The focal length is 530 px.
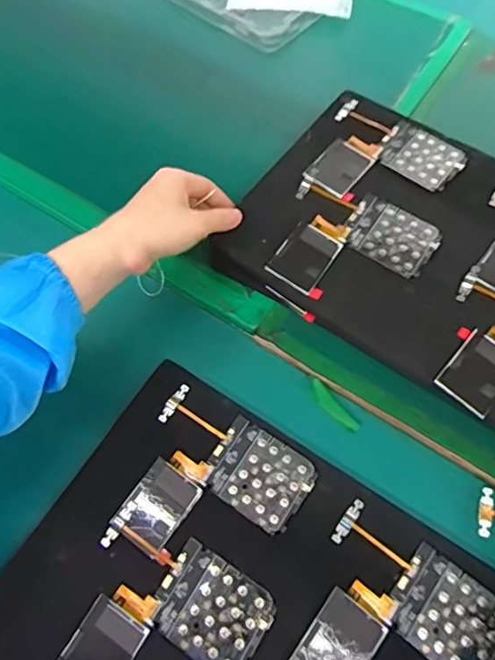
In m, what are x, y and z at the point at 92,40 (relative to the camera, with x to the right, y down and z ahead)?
(-0.269, -0.502, 0.902)

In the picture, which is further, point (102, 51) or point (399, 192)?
point (102, 51)

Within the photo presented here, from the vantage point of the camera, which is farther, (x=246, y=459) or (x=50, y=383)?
(x=246, y=459)

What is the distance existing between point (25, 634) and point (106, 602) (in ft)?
0.19

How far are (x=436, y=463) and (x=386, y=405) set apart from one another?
0.06 meters

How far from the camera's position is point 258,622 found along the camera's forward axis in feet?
1.25

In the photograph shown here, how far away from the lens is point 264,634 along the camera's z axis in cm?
38.0

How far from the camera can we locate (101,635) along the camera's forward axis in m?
0.38

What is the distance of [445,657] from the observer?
1.235 ft

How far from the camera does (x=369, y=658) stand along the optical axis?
37.5 centimetres

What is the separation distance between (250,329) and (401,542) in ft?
0.67

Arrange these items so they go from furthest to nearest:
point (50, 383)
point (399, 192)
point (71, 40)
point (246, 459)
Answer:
point (71, 40)
point (399, 192)
point (246, 459)
point (50, 383)

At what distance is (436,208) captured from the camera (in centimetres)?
50.1

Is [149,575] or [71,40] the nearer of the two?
[149,575]

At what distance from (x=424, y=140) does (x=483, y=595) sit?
40.5 cm

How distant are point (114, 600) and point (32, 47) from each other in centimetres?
83.2

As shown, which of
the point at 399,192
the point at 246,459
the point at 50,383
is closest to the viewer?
the point at 50,383

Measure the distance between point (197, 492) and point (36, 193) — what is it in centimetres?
80.1

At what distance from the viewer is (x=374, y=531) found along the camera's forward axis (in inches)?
16.14

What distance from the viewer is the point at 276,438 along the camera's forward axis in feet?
1.43

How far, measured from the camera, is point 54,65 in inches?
34.98

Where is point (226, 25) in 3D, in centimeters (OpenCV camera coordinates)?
(-2.6, -38.0, 65.2)

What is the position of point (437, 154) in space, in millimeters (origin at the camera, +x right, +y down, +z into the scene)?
(188, -174, 529)
